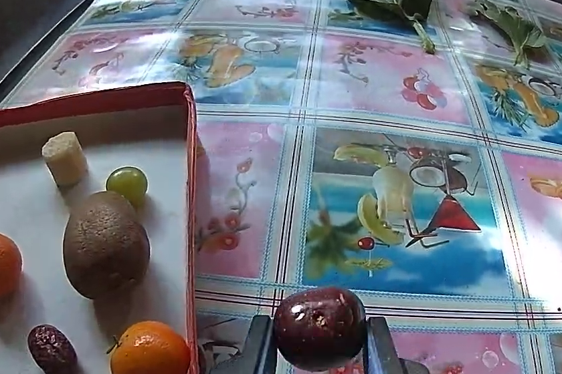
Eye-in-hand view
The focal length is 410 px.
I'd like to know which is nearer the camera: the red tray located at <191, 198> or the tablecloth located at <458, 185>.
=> The red tray is closer to the camera.
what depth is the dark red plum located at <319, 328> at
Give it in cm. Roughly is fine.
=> Looks like 11 cm.
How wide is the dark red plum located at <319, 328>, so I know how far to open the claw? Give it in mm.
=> I'd estimate 26 mm.
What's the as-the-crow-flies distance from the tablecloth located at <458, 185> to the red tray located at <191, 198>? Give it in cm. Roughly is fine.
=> Close to 17 cm.
